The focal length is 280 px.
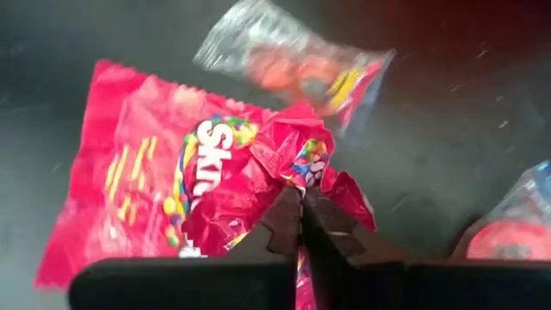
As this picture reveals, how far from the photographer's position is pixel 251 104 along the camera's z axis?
0.121 m

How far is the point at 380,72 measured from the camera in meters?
0.118

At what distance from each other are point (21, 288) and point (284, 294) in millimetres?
150

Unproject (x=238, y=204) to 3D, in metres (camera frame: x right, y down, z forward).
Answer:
(-0.013, 0.019, 0.105)

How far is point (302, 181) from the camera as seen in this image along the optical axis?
105mm

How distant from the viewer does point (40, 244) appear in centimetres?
12.4

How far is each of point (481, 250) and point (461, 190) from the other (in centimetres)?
2.3

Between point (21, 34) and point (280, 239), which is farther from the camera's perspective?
point (21, 34)

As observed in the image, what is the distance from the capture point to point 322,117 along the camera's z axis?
119 mm

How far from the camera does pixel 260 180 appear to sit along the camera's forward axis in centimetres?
10.7

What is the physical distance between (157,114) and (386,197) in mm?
101

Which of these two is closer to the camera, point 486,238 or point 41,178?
point 486,238

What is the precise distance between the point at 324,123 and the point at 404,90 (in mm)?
36

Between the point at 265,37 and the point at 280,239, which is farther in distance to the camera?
the point at 265,37

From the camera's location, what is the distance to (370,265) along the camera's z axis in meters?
0.052

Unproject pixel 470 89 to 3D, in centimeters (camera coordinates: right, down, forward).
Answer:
(8.2, -2.6, 11.5)

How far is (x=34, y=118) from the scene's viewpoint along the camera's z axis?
0.128 m

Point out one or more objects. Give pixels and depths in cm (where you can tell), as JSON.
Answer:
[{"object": "clear-wrapped sweet", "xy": [297, 64]}, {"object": "red candy packet", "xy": [173, 182], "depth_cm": 10.9}]
